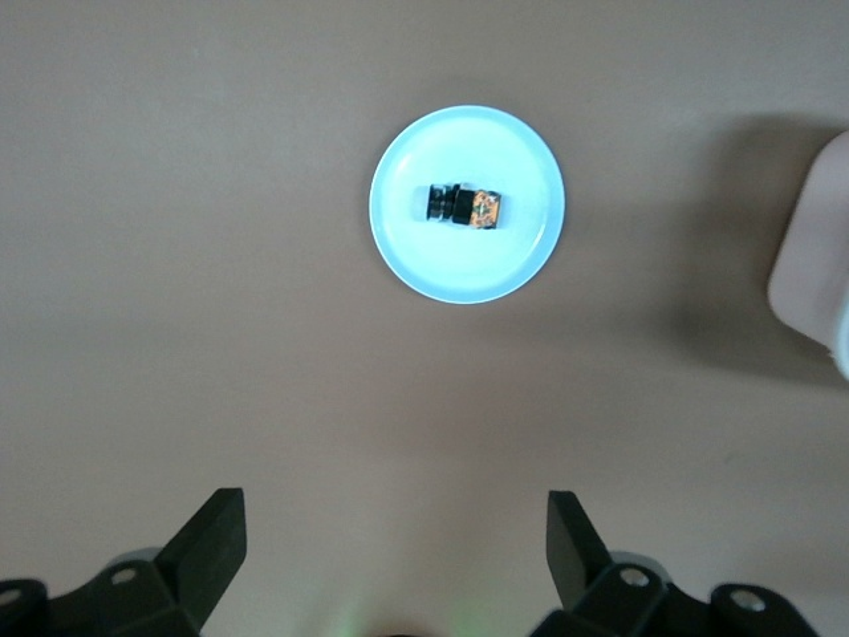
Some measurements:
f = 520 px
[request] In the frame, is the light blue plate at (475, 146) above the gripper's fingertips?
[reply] Yes
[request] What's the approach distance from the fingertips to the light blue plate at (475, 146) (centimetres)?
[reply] 34 cm
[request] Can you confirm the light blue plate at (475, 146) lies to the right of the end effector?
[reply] Yes
